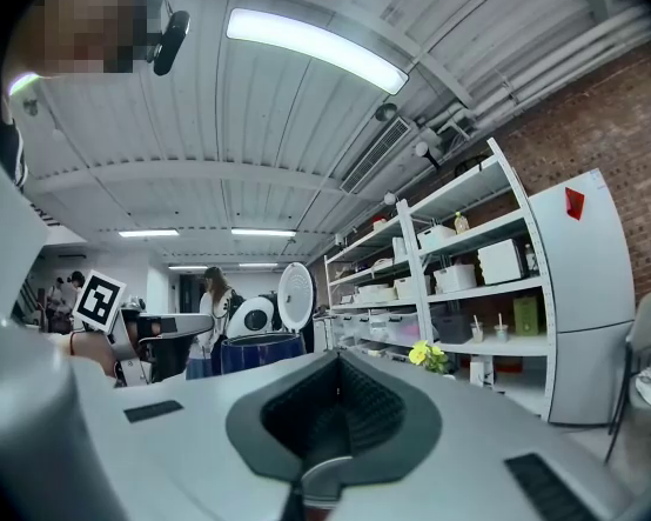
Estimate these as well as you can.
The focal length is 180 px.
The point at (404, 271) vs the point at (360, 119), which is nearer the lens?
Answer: Looks like the point at (360, 119).
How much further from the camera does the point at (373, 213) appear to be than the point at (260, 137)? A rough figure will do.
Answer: Close to 1.2 meters.
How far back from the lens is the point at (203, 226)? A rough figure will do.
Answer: Approximately 3.4 meters.
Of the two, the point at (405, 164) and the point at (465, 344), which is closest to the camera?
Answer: The closer one is the point at (465, 344).
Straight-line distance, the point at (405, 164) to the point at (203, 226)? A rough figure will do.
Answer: Close to 3.8 meters.
